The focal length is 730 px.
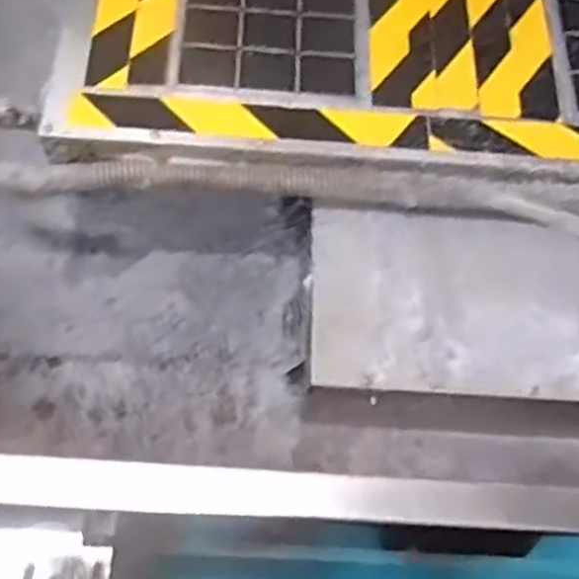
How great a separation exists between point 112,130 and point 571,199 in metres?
0.429

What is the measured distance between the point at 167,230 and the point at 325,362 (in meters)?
0.294

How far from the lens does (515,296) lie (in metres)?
0.686

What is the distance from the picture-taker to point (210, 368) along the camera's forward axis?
0.784 metres

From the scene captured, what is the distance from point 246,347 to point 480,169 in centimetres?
30.6

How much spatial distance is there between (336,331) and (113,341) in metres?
0.268

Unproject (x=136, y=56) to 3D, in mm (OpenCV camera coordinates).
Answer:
(-150, -227, 709)

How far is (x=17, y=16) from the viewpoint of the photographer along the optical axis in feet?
3.111

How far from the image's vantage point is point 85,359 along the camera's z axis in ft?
2.556

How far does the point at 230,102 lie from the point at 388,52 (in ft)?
0.558

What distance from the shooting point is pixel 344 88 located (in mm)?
713

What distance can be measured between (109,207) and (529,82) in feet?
1.568

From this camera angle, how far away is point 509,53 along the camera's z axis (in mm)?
753

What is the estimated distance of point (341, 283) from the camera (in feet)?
2.221

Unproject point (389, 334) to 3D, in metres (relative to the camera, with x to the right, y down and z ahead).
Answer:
(0.090, 0.041, 0.666)

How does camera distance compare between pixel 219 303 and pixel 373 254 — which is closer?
pixel 373 254

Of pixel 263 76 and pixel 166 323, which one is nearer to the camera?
pixel 263 76

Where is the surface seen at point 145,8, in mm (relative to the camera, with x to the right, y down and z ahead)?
(-145, -283, 732)

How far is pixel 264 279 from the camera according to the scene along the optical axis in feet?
2.748

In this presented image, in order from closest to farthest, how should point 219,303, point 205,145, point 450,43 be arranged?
point 205,145, point 450,43, point 219,303

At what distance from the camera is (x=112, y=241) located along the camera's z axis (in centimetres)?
84.3

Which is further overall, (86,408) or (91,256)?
(91,256)

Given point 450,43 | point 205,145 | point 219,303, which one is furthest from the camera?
point 219,303
